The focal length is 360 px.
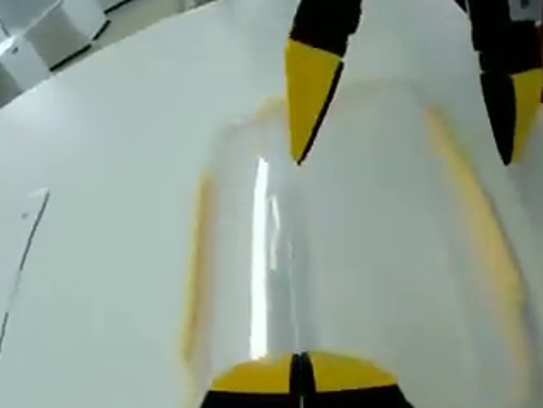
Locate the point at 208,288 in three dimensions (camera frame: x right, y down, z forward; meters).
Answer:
(-0.044, 0.059, 0.243)

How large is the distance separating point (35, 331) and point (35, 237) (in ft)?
0.419

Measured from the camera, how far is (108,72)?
572 mm

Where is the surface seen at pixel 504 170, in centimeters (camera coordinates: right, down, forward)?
(16.2, -2.2, 21.5)

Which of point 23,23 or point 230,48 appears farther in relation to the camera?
point 23,23

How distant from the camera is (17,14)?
109.71 inches

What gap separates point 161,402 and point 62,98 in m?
0.612

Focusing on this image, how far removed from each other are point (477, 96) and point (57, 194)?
463 mm

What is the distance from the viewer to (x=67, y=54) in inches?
124.04

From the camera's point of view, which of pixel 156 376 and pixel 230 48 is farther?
pixel 230 48

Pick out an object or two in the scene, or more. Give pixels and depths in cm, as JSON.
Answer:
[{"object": "glossy white table", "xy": [64, 342], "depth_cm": 25.5}]

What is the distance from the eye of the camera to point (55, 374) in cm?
23.8

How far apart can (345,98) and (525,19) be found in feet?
0.678

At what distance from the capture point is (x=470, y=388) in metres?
0.150

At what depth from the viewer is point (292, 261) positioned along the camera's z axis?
23.4 cm

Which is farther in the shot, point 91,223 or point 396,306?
point 91,223

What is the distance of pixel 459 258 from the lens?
0.638 feet

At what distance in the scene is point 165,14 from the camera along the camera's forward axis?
289.8cm
